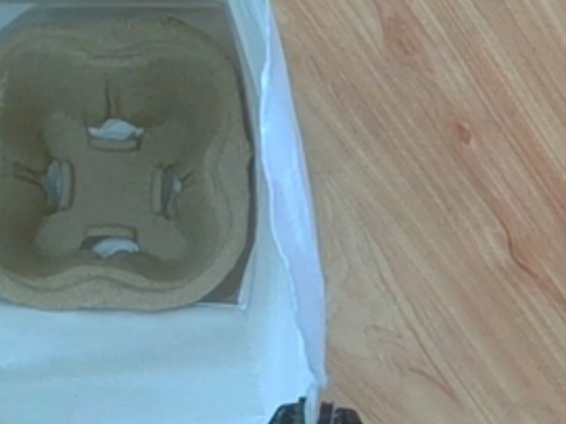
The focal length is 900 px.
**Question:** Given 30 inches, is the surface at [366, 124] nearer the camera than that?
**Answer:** Yes.

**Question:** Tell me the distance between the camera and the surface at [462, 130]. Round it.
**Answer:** 16 inches.

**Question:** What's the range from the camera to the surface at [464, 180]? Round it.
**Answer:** 16 inches.

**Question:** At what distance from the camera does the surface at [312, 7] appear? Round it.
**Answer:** 15 inches.

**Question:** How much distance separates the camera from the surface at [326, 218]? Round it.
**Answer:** 15 inches.

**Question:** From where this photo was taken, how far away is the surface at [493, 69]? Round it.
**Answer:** 16 inches.

